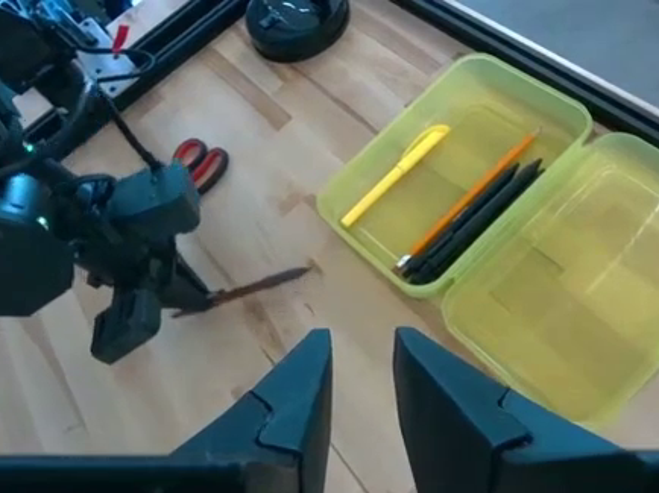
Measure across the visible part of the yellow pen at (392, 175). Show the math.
Physical size: about 13.6 cm
Edge pixels: (343, 224), (443, 125)
Size in pixels = sqrt((443 - 343)^2 + (224 - 125)^2) = 141 px
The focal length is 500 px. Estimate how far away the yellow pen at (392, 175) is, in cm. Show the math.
Depth = focal length * physical size / size in pixels = 500 * 13.6 / 141 = 48.2 cm
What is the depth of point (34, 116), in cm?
67.1
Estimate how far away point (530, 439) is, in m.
0.062
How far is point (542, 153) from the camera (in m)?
0.434
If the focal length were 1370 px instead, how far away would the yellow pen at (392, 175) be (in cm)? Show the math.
Depth = focal length * physical size / size in pixels = 1370 * 13.6 / 141 = 132.1 cm
